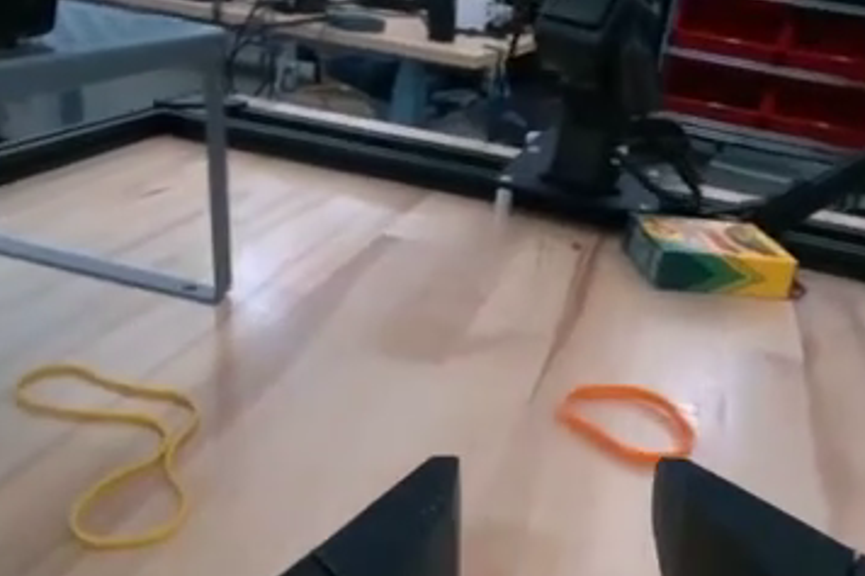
| the yellow card box at pixel x=708, y=256 longest dimension | 11.0 cm |
| the yellow card box at pixel x=708, y=256 observed depth | 51.1 cm |
